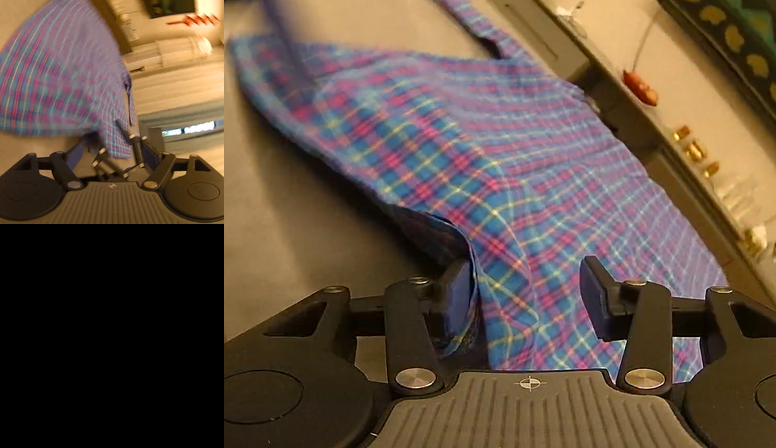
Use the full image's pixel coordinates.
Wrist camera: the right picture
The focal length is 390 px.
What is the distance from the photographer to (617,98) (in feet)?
5.736

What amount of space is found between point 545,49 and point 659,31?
25.13 inches

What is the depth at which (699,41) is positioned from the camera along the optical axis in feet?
5.139

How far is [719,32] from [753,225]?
0.973 m

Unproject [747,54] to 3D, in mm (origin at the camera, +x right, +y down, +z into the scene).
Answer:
(1163, -789, 1441)

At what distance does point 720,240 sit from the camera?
151.4cm

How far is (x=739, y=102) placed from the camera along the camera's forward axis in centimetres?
160.1

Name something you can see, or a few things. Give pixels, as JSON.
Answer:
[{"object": "pale table", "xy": [240, 214]}]

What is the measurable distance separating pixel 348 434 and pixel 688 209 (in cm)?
172.5

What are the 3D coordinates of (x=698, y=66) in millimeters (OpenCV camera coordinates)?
(992, -786, 1660)

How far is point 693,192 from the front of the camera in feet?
5.064

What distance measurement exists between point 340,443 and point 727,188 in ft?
6.431

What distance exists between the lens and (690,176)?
5.077 feet

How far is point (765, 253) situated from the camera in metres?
1.636

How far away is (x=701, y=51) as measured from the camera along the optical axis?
64.04 inches
